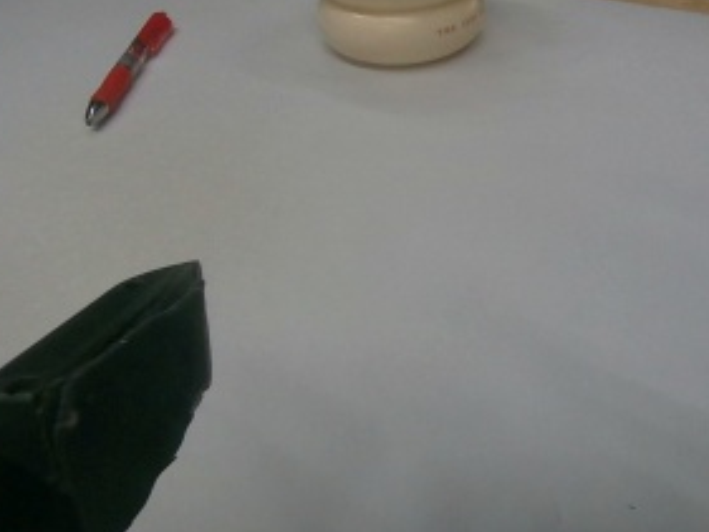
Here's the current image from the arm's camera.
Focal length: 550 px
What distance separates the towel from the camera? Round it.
No towel in this image
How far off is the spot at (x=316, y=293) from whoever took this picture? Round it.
Roughly 20 centimetres
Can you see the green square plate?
No
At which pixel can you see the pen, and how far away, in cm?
(x=127, y=66), 33 centimetres
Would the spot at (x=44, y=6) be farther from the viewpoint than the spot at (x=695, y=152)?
Yes
